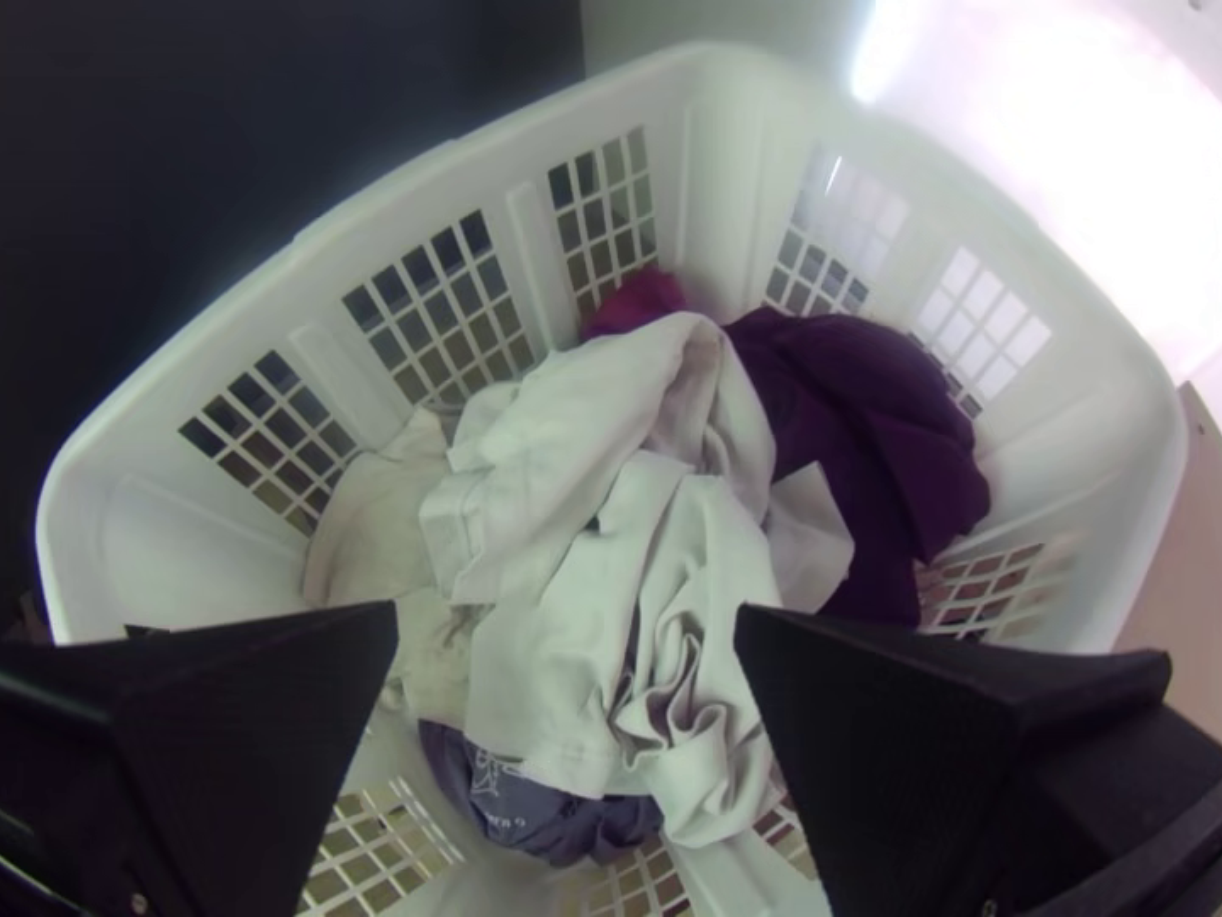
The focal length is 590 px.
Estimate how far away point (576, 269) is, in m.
0.412
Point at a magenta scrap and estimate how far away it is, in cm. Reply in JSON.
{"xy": [639, 301], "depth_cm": 43.7}
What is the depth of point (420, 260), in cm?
32.4
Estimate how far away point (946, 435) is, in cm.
32.1
